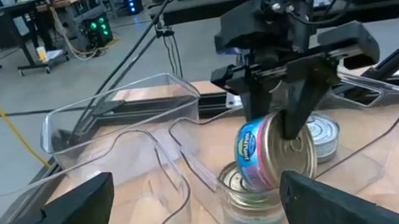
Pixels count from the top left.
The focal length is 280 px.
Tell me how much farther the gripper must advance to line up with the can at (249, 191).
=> Roughly 16.5 cm ahead of the tips.
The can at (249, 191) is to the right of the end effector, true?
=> Yes
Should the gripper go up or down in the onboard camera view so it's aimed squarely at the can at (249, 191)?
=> Down.
